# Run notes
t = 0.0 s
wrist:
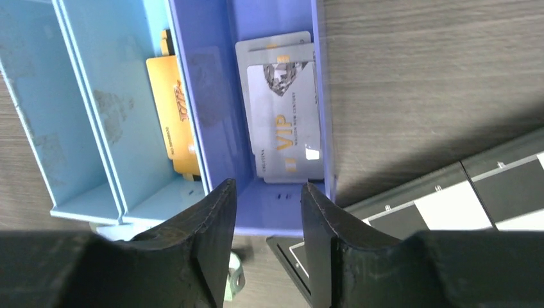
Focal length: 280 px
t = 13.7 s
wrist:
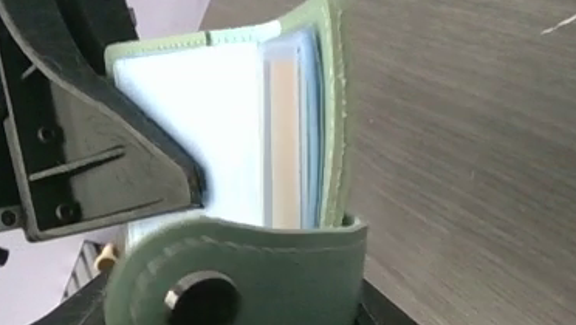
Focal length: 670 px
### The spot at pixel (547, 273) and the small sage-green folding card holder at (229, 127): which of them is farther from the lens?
The spot at pixel (547, 273).

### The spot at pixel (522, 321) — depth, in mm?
283 millimeters.

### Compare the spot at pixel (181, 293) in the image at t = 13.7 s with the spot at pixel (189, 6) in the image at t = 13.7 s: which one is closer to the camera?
The spot at pixel (181, 293) in the image at t = 13.7 s.

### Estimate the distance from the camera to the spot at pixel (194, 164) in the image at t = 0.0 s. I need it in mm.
239 millimeters.

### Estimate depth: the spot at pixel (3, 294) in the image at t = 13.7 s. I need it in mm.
781 millimeters.

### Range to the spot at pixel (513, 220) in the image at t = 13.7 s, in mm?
303 millimeters.

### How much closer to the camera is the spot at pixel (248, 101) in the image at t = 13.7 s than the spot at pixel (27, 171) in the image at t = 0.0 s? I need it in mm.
150 millimeters.

